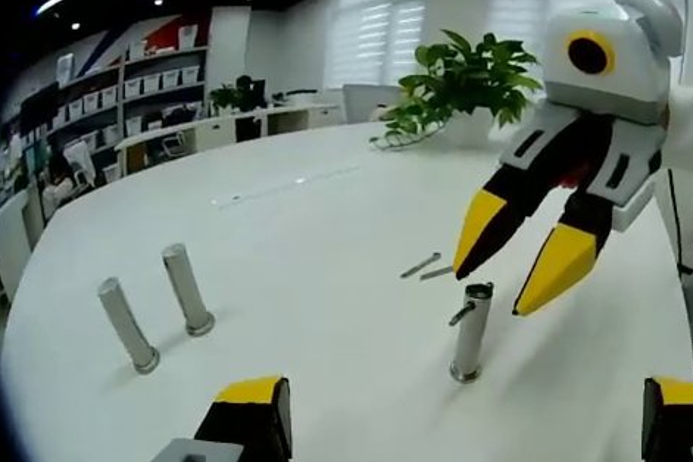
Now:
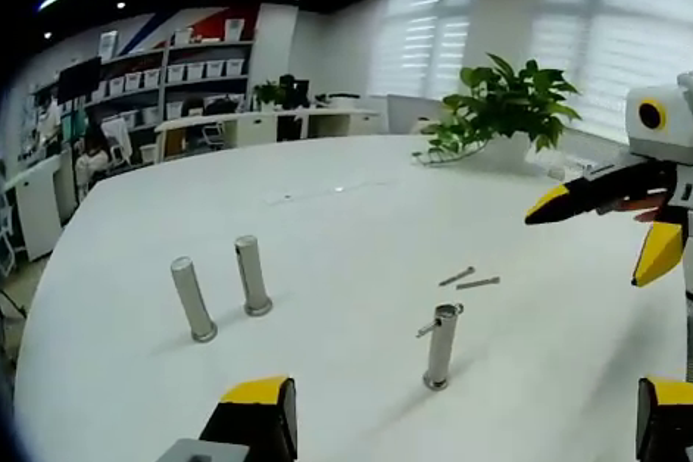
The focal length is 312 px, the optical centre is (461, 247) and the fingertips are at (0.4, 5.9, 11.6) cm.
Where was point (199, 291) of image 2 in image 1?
[131, 315]
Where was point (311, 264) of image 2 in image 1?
[258, 268]
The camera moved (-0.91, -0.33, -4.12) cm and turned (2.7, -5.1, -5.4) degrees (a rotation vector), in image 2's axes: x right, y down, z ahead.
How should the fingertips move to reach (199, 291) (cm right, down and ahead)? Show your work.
Same point in image 1: (131, 315)
Lens distortion: too large to triangulate
Estimated depth ≈ 16.7 cm
Right of the camera ≈ -19.2 cm
Down from the camera ≈ 3.2 cm
Offset = (right, down, depth) - fingertips = (-19.2, 3.2, 16.7) - (0.4, 5.9, 11.6) = (-19.6, -2.7, 5.1) cm
Between the fingers? no
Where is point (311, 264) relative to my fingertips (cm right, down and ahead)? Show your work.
Same point in image 1: (258, 268)
Lens distortion: too large to triangulate
Estimated depth ≈ 30.0 cm
Right of the camera ≈ -15.7 cm
Down from the camera ≈ 1.7 cm
Offset = (right, down, depth) - fingertips = (-15.7, 1.7, 30.0) - (0.4, 5.9, 11.6) = (-16.1, -4.2, 18.4) cm
Between the fingers? no
